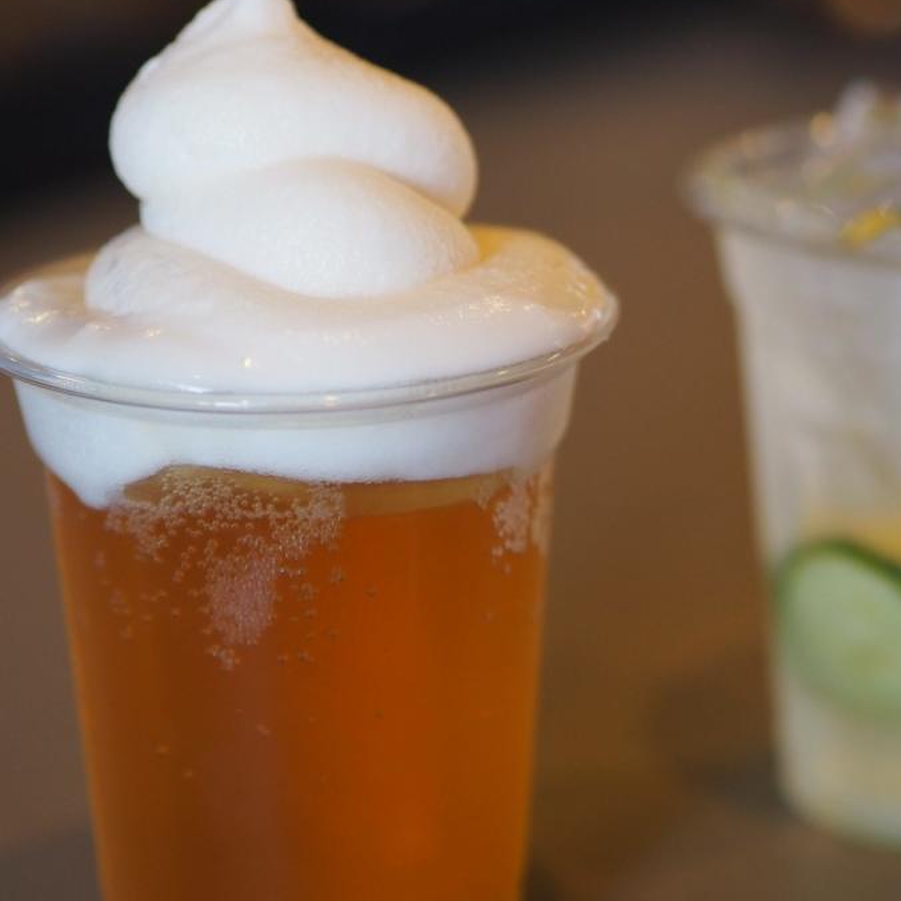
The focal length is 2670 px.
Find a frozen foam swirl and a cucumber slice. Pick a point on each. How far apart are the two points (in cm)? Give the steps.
Frozen foam swirl: pixel (292, 156), depth ≈ 36.4 cm
Cucumber slice: pixel (873, 633), depth ≈ 43.3 cm
Gap across the image ≈ 11.1 cm
Depth gap = 43.3 − 36.4 = 6.9 cm
Total distance = √(gap across the image² + depth gap²) = √(11.1² + 6.9²) = 13.1 cm
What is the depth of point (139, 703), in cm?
36.5
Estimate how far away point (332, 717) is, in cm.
36.2
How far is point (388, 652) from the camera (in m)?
0.362
